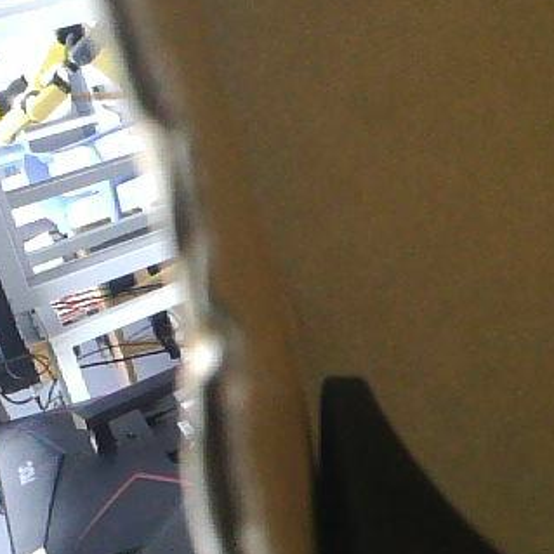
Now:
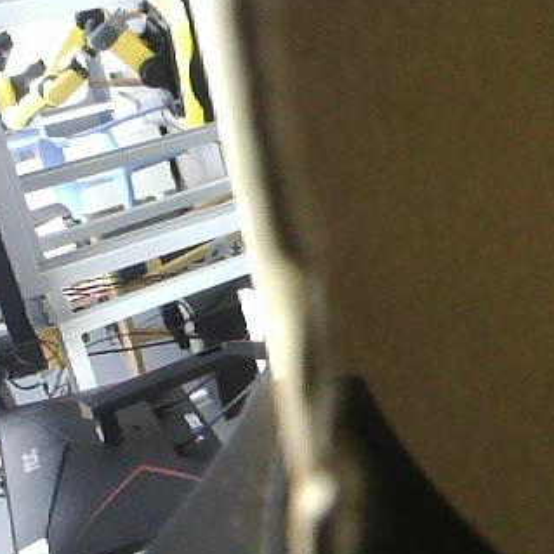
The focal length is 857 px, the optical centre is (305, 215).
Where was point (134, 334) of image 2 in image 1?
[125, 345]
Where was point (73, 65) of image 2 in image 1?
[55, 80]
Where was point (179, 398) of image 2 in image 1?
[171, 406]
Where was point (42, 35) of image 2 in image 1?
[23, 51]
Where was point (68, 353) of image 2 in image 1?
[60, 366]
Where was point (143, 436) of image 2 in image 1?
[136, 445]
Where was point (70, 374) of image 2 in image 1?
[62, 387]
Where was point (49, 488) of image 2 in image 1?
[45, 500]
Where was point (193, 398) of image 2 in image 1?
[185, 405]
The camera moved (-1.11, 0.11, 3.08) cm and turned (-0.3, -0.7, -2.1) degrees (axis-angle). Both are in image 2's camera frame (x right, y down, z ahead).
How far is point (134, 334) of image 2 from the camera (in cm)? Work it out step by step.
In image 1: (125, 345)
Lens distortion: small
Without the rotation = (125, 345) rotated by (0.3, 0.7, 2.1) degrees = (131, 334)
Shift in x = 131 − 134 = -3 px, too small to triangulate
Depth ≈ 287.9 cm
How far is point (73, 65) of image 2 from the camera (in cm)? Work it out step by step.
In image 1: (55, 80)
Lens distortion: small
Without the rotation = (55, 80) rotated by (0.3, 0.7, 2.1) degrees = (71, 67)
Shift in x = 71 − 73 = -2 px, too small to triangulate
Depth ≈ 451.1 cm
